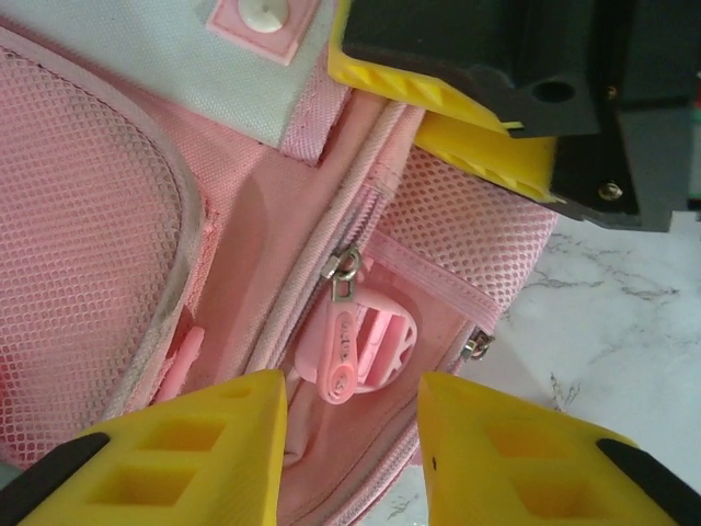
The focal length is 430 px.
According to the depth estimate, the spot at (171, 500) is six centimetres from the camera.
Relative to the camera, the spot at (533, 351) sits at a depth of twenty centimetres.
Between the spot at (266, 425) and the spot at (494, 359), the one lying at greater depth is the spot at (494, 359).
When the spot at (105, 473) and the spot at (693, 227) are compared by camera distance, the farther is the spot at (693, 227).
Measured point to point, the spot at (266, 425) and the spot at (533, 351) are seventeen centimetres apart.
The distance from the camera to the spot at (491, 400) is eight centimetres.
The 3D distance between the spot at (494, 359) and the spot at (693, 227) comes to thirteen centimetres.
